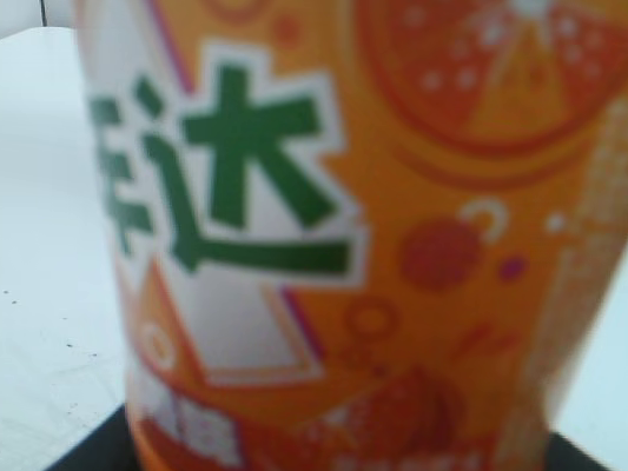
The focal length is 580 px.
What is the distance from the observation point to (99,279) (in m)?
0.254

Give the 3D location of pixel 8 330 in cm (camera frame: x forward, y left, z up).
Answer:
(22.2, 11.7, -3.6)

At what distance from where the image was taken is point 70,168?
34.4cm

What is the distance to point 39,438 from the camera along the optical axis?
18.2 cm

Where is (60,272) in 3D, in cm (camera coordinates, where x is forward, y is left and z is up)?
(25.6, 11.2, -1.6)

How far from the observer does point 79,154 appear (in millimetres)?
363

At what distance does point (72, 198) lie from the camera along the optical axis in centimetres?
31.4

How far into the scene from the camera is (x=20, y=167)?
338mm

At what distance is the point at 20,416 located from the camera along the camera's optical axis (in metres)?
0.188

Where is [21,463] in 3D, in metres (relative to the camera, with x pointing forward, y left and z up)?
(0.174, 0.087, -0.068)

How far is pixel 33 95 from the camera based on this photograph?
17.45 inches

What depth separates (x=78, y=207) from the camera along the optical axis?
0.306 m

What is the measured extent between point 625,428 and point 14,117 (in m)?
0.402
